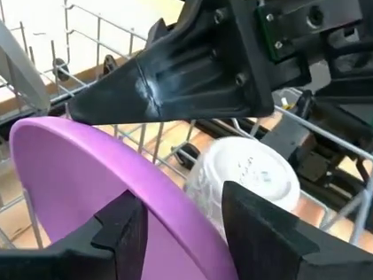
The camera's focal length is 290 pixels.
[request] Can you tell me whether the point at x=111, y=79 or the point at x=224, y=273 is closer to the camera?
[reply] point at x=224, y=273
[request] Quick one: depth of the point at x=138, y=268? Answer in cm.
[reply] 8.3
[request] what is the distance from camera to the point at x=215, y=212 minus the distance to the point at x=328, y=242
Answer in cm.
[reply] 15.7
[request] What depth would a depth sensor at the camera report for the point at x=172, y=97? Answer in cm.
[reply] 12.2
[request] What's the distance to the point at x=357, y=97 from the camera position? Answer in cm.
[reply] 11.1
